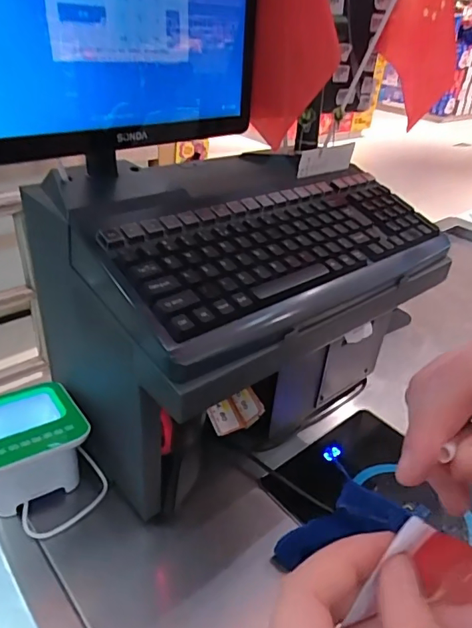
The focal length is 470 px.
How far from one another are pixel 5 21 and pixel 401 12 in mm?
481

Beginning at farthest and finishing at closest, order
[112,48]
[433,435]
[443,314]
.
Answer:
[443,314], [112,48], [433,435]

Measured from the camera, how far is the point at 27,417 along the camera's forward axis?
0.515m

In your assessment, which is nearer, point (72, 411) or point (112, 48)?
point (112, 48)

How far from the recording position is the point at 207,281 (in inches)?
14.89

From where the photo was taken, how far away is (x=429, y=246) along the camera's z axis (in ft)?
1.750

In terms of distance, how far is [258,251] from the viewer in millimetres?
423

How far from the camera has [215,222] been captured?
0.438 m

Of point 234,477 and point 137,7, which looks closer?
point 137,7

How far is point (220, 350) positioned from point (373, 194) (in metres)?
0.322

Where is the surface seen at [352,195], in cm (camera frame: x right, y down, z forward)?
(13.5, -13.7, 54.9)

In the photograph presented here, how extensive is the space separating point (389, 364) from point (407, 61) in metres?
0.422

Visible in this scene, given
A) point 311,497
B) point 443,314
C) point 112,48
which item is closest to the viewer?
point 112,48

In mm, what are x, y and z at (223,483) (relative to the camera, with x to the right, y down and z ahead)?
(-15, 191, 534)

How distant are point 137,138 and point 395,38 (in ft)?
1.263

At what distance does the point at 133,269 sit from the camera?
0.363m

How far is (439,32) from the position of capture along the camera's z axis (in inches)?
22.38

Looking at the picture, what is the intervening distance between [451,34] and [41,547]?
0.725m

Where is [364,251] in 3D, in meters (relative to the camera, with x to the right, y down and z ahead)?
(0.128, -0.062, 0.474)

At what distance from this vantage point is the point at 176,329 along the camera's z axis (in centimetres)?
33.6

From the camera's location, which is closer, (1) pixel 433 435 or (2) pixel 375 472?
(1) pixel 433 435

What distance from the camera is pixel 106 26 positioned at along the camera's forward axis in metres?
0.346

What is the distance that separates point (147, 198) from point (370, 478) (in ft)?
1.292
